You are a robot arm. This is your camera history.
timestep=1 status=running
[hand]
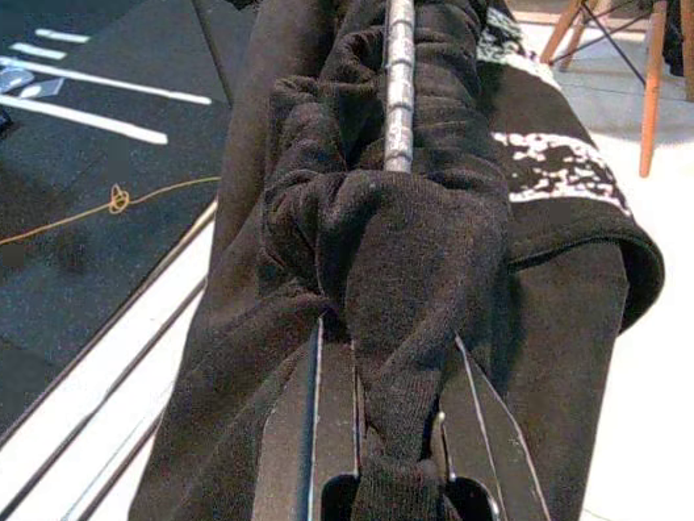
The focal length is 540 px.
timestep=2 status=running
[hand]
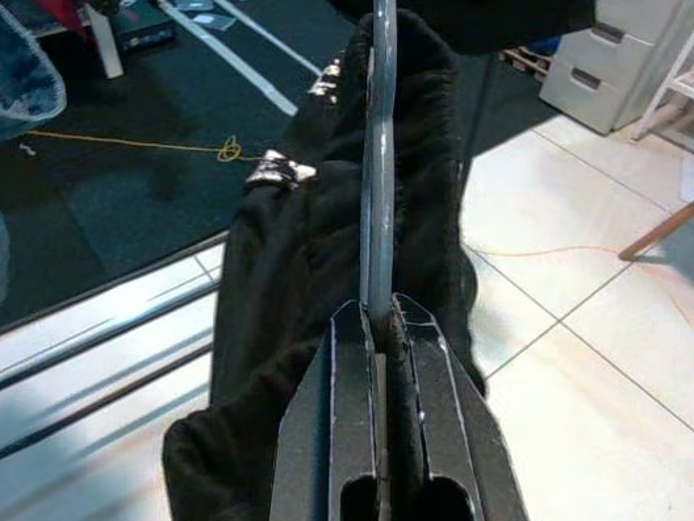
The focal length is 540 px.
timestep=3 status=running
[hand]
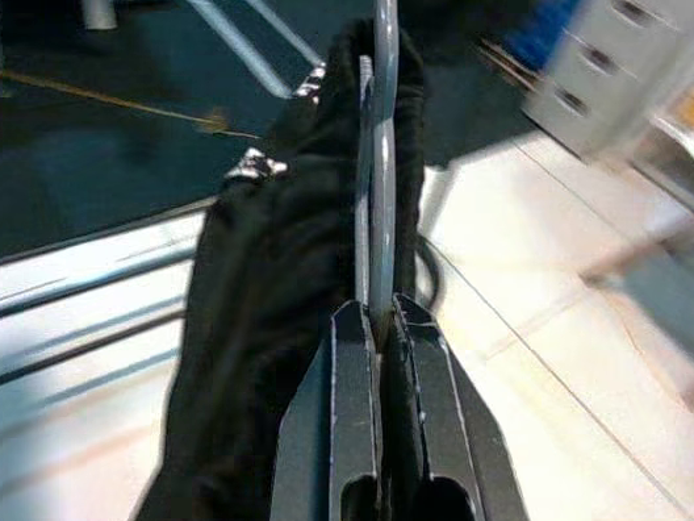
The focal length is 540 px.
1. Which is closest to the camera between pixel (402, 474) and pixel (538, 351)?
Pixel (402, 474).
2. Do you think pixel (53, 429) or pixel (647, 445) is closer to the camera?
Pixel (53, 429).
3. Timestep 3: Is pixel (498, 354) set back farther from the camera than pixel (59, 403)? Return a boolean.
True
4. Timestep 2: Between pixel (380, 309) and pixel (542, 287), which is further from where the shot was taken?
Pixel (542, 287).
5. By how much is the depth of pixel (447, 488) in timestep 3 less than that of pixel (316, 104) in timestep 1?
0.066 m.
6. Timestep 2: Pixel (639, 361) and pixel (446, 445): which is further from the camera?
Pixel (639, 361).
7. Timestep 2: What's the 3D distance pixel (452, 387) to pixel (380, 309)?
About 0.027 m.
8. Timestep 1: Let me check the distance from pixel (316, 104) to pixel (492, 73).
About 0.133 m.
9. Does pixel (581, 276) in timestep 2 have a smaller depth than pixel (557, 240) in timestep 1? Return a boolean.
False
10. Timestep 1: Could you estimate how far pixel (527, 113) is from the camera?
About 0.223 m.
